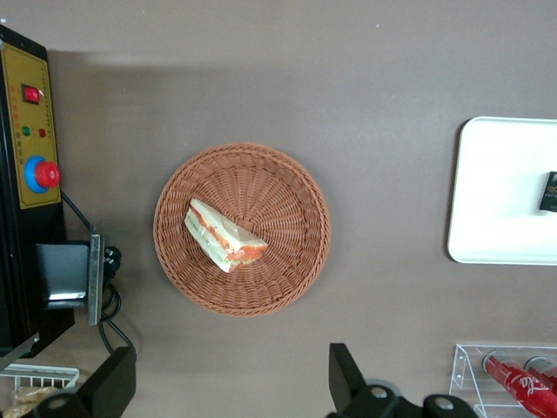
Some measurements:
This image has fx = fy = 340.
Would you say the round reddish-brown wicker basket located at column 296, row 183 is wider than 200 mm?
Options: No | Yes
Answer:
Yes
Pretend the robot grabs the round reddish-brown wicker basket located at column 296, row 183 and brings it to the red button. Does the gripper carry it left or right in the frame?
Options: right | left
Answer:
left
Where the cream tray located at column 496, row 192 is the reference, is the round reddish-brown wicker basket located at column 296, row 183 right or left of it in the photo?
Options: right | left
Answer:
left
The cream tray located at column 496, row 192 is where the sandwich has to end up. Which way does it move, left or right?
Options: right | left
Answer:
right
Direction in the image for moving the red button to the sandwich? Answer up or down.
Options: up | down
Answer:
down
